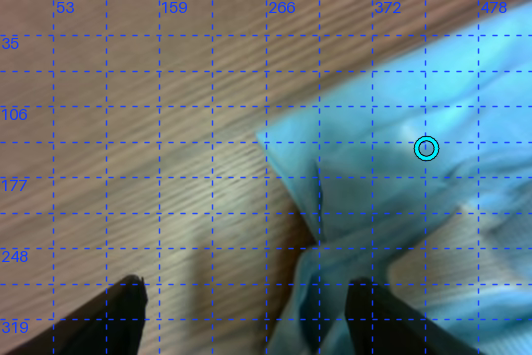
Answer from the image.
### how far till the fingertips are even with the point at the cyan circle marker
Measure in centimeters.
6.1 cm

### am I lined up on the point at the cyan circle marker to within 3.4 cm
no

